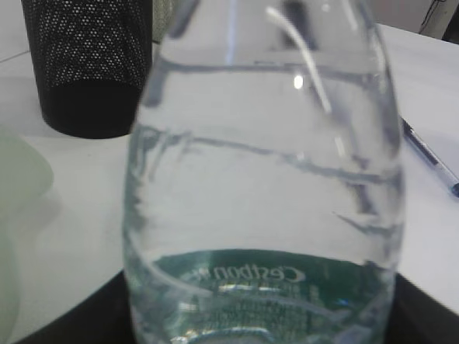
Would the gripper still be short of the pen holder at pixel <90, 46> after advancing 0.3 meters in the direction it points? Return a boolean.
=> false
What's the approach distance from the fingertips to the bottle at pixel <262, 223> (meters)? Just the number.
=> 0.102
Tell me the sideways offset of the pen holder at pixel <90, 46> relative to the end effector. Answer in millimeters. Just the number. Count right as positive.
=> -98
